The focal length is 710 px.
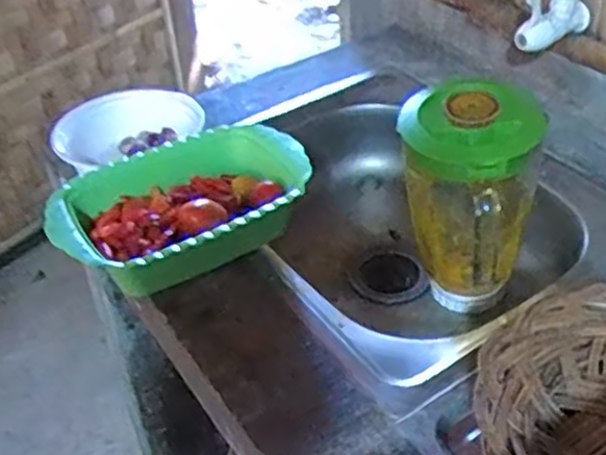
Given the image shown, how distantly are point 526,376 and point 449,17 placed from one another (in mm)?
704

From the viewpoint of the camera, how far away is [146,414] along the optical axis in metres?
1.20

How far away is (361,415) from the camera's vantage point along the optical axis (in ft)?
1.97

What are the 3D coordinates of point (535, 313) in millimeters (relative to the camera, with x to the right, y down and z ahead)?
(185, 69, 561)

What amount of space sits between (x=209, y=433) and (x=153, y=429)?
0.322 feet

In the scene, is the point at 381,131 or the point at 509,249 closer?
the point at 509,249

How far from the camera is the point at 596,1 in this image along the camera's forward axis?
0.85 meters

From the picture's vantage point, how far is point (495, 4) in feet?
3.27

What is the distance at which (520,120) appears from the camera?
72.0 centimetres

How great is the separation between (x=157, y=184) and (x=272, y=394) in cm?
30.6

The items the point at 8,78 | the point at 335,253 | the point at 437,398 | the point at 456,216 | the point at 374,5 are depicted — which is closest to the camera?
the point at 437,398

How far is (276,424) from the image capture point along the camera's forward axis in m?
0.60

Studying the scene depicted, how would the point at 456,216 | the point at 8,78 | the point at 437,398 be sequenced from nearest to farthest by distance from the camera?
the point at 437,398 → the point at 456,216 → the point at 8,78

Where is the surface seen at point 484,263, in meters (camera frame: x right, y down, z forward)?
(0.187, 0.038, 0.730)

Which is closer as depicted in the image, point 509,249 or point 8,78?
point 509,249

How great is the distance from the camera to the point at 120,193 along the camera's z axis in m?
0.81

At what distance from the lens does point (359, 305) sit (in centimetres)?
87.2

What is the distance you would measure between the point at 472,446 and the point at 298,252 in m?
0.43

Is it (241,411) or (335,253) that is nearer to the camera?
(241,411)

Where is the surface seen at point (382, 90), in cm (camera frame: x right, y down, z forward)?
(11.6, -20.0, 103.4)

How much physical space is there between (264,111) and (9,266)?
57.47 inches

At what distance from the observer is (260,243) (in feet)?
2.46

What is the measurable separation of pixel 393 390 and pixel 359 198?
0.47 metres
